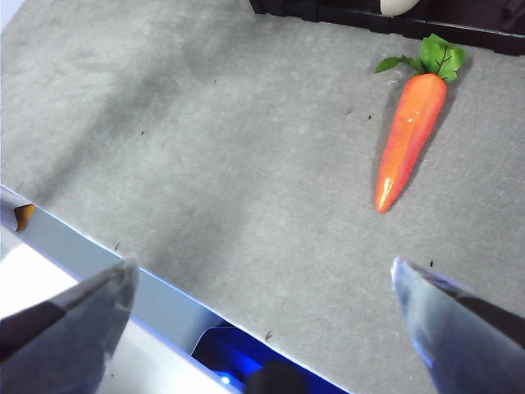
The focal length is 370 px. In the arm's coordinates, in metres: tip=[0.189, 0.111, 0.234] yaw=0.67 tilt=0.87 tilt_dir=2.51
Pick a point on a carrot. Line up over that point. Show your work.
Carrot: at (408, 139)
Going straight down, the gripper lands at: (341, 334)
Gap right in the picture ≈ 0.080 m
Gap up in the picture ≈ 0.165 m
Picture right, in the arm's axes = (cos(yaw), sin(yaw)) = (cos(0.67), sin(0.67)) = (0.784, 0.621)
Picture up, in the arm's axes = (-sin(yaw), cos(yaw)) = (-0.621, 0.784)
Move = gap right × picture right + gap up × picture up = 0.080 × (0.784, 0.621) + 0.165 × (-0.621, 0.784) = (-0.040, 0.179) m
New position = tip + move = (0.189, 0.111) + (-0.040, 0.179) = (0.149, 0.290) m
Length of the move = √((-0.040)² + 0.179²) = 0.183 m
Lined up already (within 0.02 m)? 0.183 ≥ 0.02, so no
